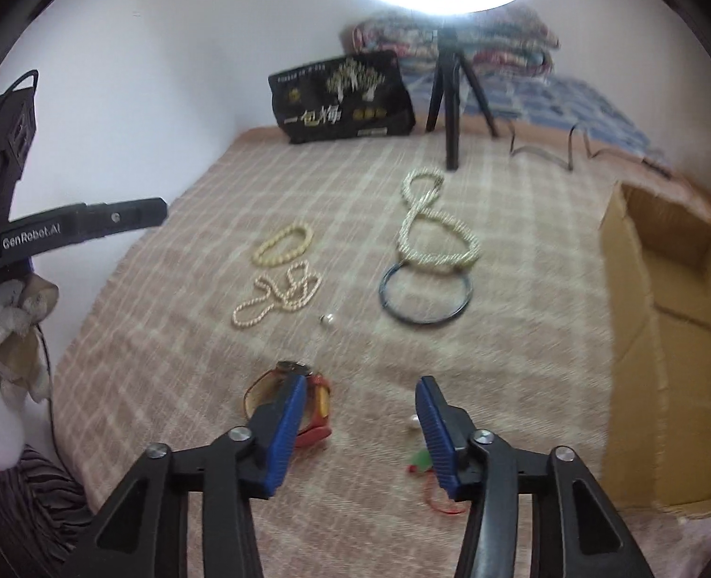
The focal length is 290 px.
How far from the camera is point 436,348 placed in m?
0.183

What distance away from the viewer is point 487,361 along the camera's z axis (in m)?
0.167

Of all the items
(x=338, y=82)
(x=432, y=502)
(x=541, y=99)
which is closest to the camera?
(x=432, y=502)

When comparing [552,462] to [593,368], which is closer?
[552,462]

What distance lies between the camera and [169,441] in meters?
0.179

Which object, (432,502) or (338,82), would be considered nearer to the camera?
(432,502)

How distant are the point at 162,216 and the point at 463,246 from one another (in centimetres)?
23.2

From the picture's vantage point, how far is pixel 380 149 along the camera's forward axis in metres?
0.390

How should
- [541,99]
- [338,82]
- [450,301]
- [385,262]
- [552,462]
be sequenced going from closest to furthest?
[552,462] < [450,301] < [385,262] < [338,82] < [541,99]

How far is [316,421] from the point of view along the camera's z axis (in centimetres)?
15.5

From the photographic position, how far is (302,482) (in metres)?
0.146

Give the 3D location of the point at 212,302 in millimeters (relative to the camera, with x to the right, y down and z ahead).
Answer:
(-142, 12, 262)

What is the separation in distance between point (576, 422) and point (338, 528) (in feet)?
0.515

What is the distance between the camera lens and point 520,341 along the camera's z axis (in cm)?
16.9

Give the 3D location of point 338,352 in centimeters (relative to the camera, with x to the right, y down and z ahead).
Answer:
(-1.2, 4.4, 19.8)

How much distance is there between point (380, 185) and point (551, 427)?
29.5cm

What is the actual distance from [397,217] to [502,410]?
0.199m

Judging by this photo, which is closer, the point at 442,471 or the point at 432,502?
the point at 442,471

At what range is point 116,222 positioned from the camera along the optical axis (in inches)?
4.65

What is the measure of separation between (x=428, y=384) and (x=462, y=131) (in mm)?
428

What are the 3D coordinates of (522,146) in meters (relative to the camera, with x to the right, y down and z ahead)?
(0.242, -0.212, 0.334)

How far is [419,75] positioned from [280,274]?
0.989 m

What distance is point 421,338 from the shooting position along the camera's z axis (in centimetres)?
18.9
